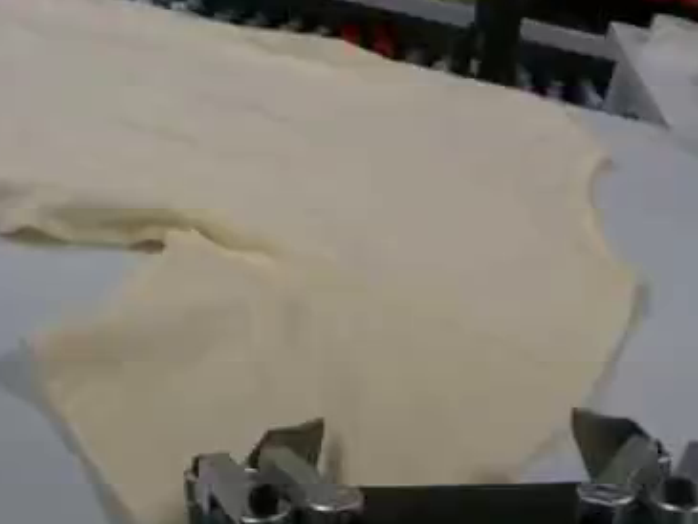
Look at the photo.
Of the surface at (x=607, y=333) and the surface at (x=327, y=400), the camera is closer to the surface at (x=327, y=400).
Of the two, the surface at (x=125, y=140) and the surface at (x=314, y=8), the one nearest the camera is the surface at (x=125, y=140).
The surface at (x=446, y=125) appears at a camera distance of 21 inches.
